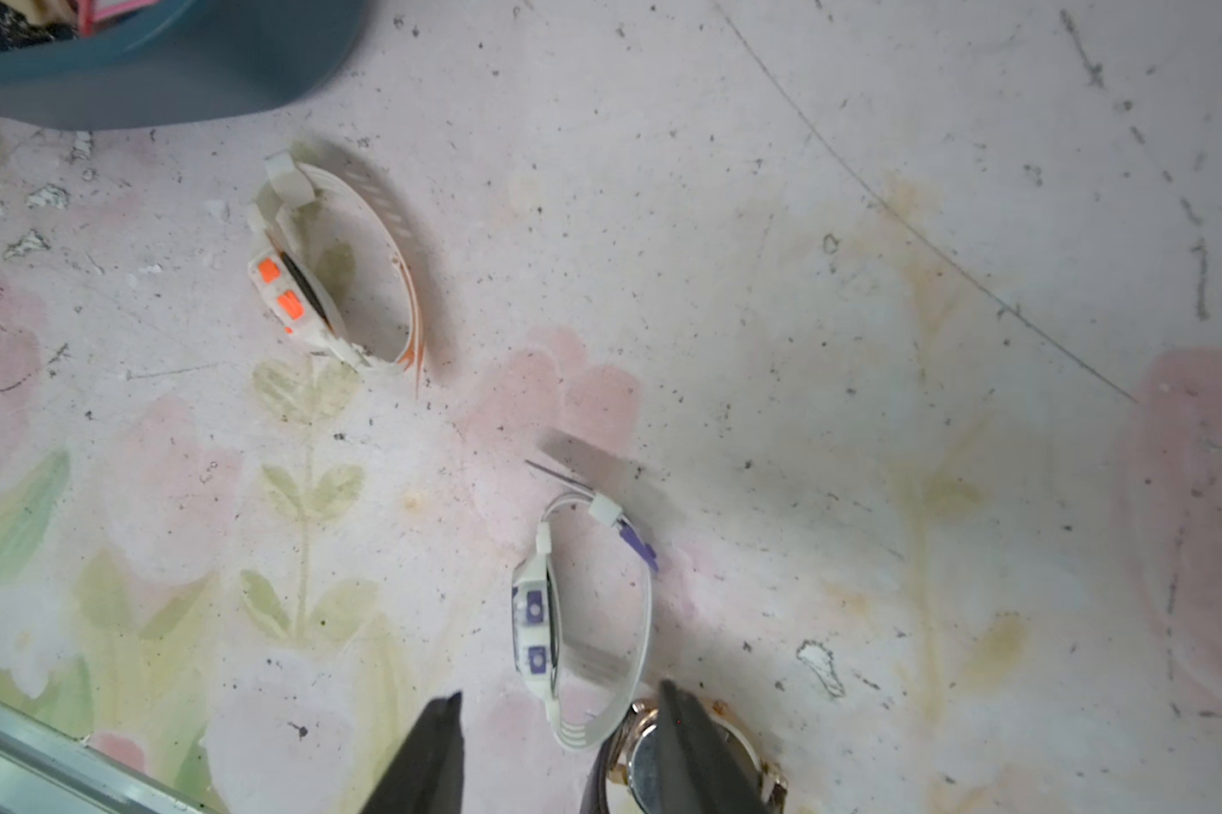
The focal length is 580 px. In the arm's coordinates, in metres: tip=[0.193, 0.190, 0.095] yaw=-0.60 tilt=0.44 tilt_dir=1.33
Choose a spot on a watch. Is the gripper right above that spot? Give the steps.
Watch: pixel (536, 609)
Spot straight below the gripper: (601, 561)
Offset right in the picture ≈ -0.014 m
Offset up in the picture ≈ -0.004 m
Picture right, in the arm's axes = (cos(yaw), sin(yaw)) = (cos(-0.60), sin(-0.60)) = (0.825, -0.565)
Picture up, in the arm's axes = (-sin(yaw), cos(yaw)) = (0.565, 0.825)
Move = offset right × picture right + offset up × picture up = -0.014 × (0.825, -0.565) + (-0.004) × (0.565, 0.825) = (-0.014, 0.005) m
Goal = tip + move = (0.193, 0.190) + (-0.014, 0.005) = (0.179, 0.195) m
Length of the move = √((-0.014)² + 0.005²) = 0.015 m
Lined up (within 0.02 m)? 0.015 < 0.02, so yes
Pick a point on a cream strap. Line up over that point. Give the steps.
Cream strap: pixel (290, 289)
Spot straight below the gripper: (601, 561)
Offset right in the picture ≈ -0.082 m
Offset up in the picture ≈ 0.074 m
Picture right, in the arm's axes = (cos(yaw), sin(yaw)) = (cos(-0.60), sin(-0.60)) = (0.825, -0.565)
Picture up, in the arm's axes = (-sin(yaw), cos(yaw)) = (0.565, 0.825)
Move = offset right × picture right + offset up × picture up = -0.082 × (0.825, -0.565) + 0.074 × (0.565, 0.825) = (-0.026, 0.107) m
Goal = tip + move = (0.193, 0.190) + (-0.026, 0.107) = (0.167, 0.297) m
Length of the move = √((-0.026)² + 0.107²) = 0.110 m
Lined up before moving (within 0.02 m)? 0.110 ≥ 0.02, so no
